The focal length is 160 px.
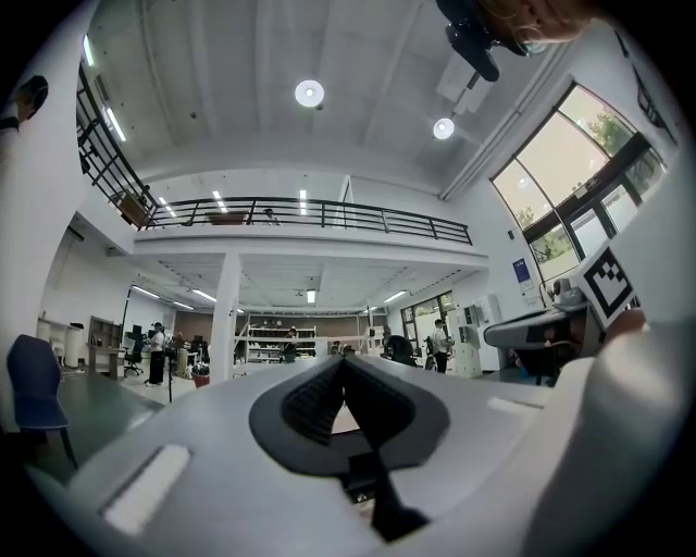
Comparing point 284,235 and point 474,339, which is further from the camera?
point 474,339

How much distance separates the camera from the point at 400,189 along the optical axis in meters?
4.18

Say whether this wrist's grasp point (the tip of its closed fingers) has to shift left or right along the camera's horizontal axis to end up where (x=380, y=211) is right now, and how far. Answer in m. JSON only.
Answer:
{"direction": "right", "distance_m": 0.781}

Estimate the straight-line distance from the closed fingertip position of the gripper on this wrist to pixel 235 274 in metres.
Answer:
2.63

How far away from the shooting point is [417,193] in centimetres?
431.7

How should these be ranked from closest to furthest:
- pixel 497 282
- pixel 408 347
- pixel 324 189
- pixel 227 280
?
pixel 408 347 < pixel 227 280 < pixel 497 282 < pixel 324 189

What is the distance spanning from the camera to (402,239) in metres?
2.91

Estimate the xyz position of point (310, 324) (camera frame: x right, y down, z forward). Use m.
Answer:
(-1.615, 2.279, 7.370)

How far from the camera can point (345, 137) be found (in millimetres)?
4085

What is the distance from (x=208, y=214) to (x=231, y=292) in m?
1.85

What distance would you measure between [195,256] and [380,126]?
547.4 cm

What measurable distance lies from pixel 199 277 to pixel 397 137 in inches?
270.35

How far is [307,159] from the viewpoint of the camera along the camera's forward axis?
359.0 centimetres

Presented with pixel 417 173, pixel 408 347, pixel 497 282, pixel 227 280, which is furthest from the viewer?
pixel 417 173

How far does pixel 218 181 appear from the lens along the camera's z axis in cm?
454.6

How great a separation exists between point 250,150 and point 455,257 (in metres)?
5.69

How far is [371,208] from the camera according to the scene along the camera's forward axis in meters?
3.38

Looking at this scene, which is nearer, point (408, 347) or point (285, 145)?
point (408, 347)

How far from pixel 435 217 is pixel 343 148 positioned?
327.3 cm

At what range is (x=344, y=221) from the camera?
3.34 m

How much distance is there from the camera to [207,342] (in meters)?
5.72

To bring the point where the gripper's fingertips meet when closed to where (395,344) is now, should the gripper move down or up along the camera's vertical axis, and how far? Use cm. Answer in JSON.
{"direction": "down", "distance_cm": 45.9}

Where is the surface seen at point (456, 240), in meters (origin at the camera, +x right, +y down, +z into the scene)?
(2.946, -0.927, 3.837)

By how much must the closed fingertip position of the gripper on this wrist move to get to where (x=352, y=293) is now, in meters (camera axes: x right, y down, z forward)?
(0.237, 0.507, 5.132)

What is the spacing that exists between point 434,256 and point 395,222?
3.757 ft

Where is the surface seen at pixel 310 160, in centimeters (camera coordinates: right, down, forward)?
(-87.3, -290.4, 359.4)

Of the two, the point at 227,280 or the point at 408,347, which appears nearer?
the point at 408,347
